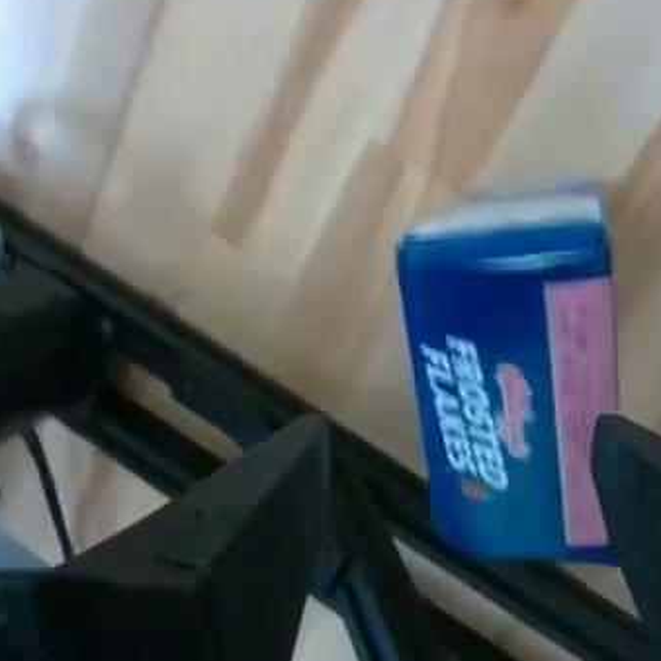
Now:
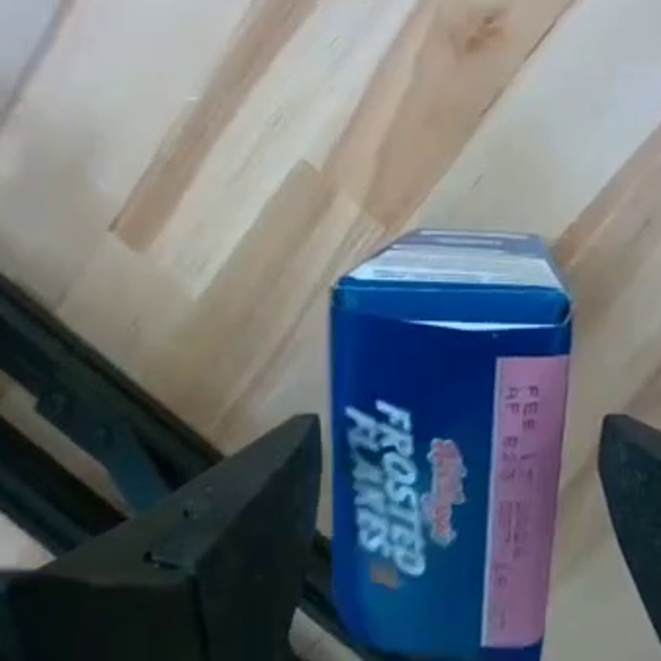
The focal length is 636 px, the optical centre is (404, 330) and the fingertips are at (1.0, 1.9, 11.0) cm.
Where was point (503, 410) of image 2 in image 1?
[557, 333]
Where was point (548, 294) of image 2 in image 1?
[587, 226]
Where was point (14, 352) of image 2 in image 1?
[147, 350]
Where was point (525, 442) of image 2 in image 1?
[579, 360]
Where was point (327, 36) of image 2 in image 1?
[377, 23]
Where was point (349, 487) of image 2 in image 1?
[434, 415]
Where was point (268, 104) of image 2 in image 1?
[333, 96]
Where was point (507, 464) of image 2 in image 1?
[566, 381]
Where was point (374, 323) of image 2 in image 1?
[436, 273]
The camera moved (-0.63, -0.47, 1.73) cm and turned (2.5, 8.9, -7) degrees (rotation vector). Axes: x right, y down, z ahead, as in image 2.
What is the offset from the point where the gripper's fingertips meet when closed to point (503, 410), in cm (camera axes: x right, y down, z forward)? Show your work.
Same point in image 1: (557, 333)
Lens distortion: small
Corrected for the turn = (557, 333) rotated by (-2.5, -8.9, 7) degrees = (453, 373)
Disparity in x = 453 - 503 = -50 px
Pixels from centre = 453 - 404 = 49 px
Depth = (focal length × move right - pixels from centre × move ahead) / disparity = (636 × (-0.63) - 49 × 1.73) / (-50) = (-400.68 - 84.77) / (-50) = -485.45 / (-50) = 9.7 cm
Right of the camera = (x - centre x) × depth / focal length = (503 - 404) × 9.7 / 636 = 1.5 cm
Down from the camera = (y - centre y) × depth / focal length = (410 - 330) × 9.7 / 636 = 1.2 cm
Offset = (right, down, depth) - fingertips = (1.5, 1.2, 9.7) - (1.0, 1.9, 11.0) = (0.5, -0.7, -1.3) cm
Is that point where the fingertips would close? maybe
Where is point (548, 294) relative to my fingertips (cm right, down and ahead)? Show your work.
Same point in image 1: (587, 226)
Lens distortion: small
Corrected for the turn = (587, 226) rotated by (-2.5, -8.9, 7) degrees = (492, 273)
Disparity in x = 492 - 548 = -56 px
Pixels from centre = 492 - 404 = 88 px
Depth = (focal length × move right - pixels from centre × move ahead) / disparity = (636 × (-0.63) - 88 × 1.73) / (-56) = (-400.68 - 152.24) / (-56) = -552.92 / (-56) = 9.9 cm
Right of the camera = (x - centre x) × depth / focal length = (548 - 404) × 9.9 / 636 = 2.2 cm
Down from the camera = (y - centre y) × depth / focal length = (294 - 330) × 9.9 / 636 = -0.6 cm
Offset = (right, down, depth) - fingertips = (2.2, -0.6, 9.9) - (1.0, 1.9, 11.0) = (1.2, -2.5, -1.1) cm
Is that point where the fingertips would close? no
